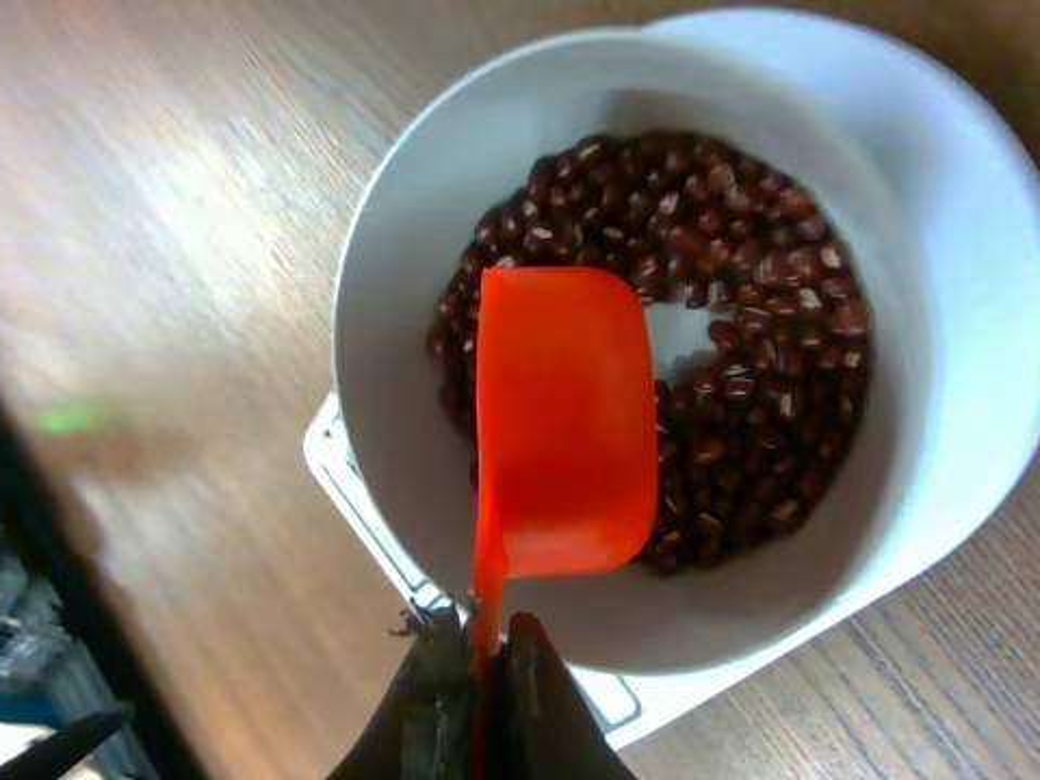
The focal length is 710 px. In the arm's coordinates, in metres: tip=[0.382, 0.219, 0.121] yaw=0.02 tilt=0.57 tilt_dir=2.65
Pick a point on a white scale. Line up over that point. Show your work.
White scale: at (865, 74)
Going straight down, the gripper lands at: (662, 495)
Error right in the picture ≈ 0.035 m
Error up in the picture ≈ 0.090 m
Picture right, in the arm's axes = (cos(yaw), sin(yaw)) = (cos(0.02), sin(0.02)) = (1.000, 0.020)
Picture up, in the arm's axes = (-sin(yaw), cos(yaw)) = (-0.020, 1.000)
Move = error right × picture right + error up × picture up = 0.035 × (1.000, 0.020) + 0.090 × (-0.020, 1.000) = (0.033, 0.091) m
Goal = tip + move = (0.382, 0.219) + (0.033, 0.091) = (0.415, 0.310) m
Length of the move = √(0.033² + 0.091²) = 0.097 m
Lined up already (within 0.02 m)? 0.097 ≥ 0.02, so no
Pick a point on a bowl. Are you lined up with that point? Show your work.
Bowl: at (620, 83)
Going straight down, the gripper lands at: (662, 495)
Error right in the picture ≈ -0.007 m
Error up in the picture ≈ 0.087 m
Picture right, in the arm's axes = (cos(yaw), sin(yaw)) = (cos(0.02), sin(0.02)) = (1.000, 0.020)
Picture up, in the arm's axes = (-sin(yaw), cos(yaw)) = (-0.020, 1.000)
Move = error right × picture right + error up × picture up = -0.007 × (1.000, 0.020) + 0.087 × (-0.020, 1.000) = (-0.009, 0.087) m
Goal = tip + move = (0.382, 0.219) + (-0.009, 0.087) = (0.373, 0.306) m
Length of the move = √((-0.009)² + 0.087²) = 0.087 m
Lined up (within 0.02 m)? 0.087 ≥ 0.02, so no
